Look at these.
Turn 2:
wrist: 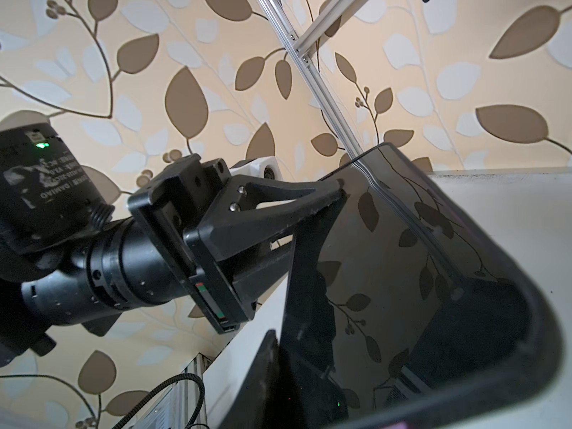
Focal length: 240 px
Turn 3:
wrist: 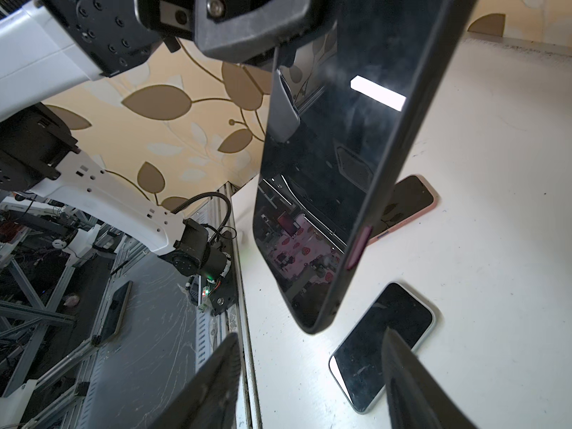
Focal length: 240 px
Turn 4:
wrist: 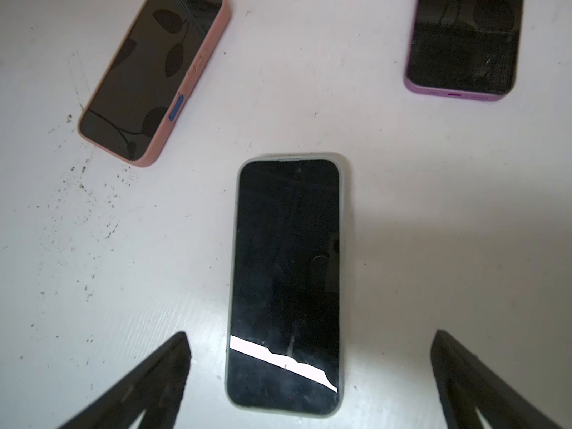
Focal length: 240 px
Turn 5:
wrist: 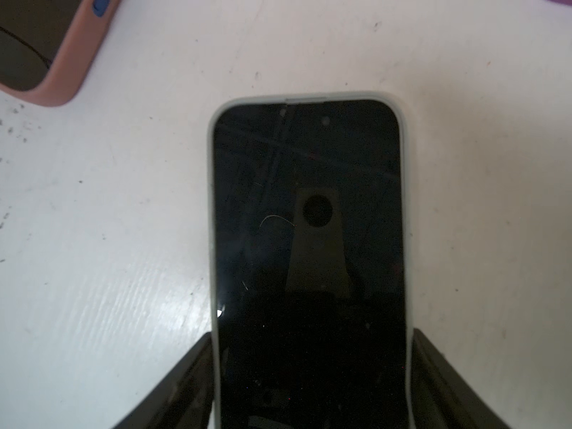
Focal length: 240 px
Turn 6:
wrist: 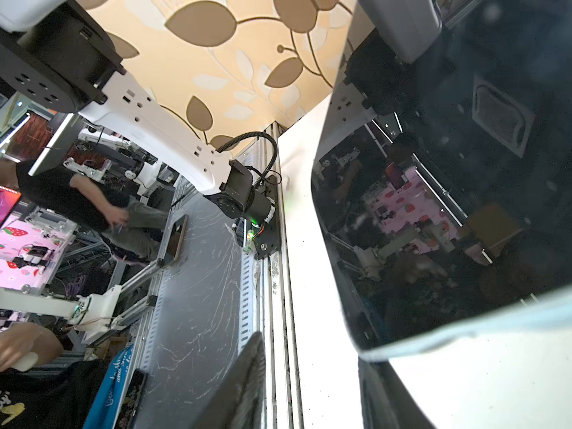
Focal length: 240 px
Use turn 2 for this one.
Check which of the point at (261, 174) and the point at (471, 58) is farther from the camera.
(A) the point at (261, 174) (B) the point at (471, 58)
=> B
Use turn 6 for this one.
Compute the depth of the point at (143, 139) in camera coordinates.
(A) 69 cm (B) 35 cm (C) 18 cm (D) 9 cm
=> B
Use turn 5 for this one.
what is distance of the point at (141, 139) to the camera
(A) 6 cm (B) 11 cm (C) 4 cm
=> B
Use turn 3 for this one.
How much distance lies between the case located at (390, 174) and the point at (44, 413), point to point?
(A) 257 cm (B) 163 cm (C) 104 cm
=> C
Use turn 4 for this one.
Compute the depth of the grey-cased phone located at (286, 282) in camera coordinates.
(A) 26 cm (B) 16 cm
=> B
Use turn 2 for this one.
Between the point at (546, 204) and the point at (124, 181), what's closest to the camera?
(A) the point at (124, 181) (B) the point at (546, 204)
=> B
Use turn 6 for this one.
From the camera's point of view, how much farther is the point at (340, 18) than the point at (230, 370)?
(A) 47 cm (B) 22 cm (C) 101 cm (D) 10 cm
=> A
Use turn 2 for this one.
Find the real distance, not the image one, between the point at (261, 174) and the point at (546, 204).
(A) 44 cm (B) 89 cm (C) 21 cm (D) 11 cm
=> A
